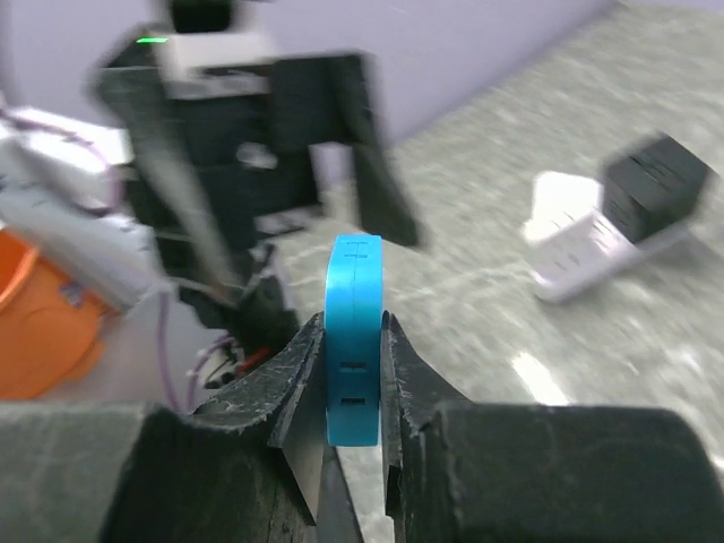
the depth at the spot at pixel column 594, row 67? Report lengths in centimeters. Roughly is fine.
65 cm.
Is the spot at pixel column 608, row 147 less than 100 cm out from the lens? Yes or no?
Yes.
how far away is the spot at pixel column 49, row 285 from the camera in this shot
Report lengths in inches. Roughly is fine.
26 in.
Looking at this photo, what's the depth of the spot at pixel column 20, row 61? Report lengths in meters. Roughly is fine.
0.57 m.
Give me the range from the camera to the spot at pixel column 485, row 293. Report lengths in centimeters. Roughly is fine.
46 cm.
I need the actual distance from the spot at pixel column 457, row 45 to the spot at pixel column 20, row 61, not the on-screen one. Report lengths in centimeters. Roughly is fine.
63 cm.
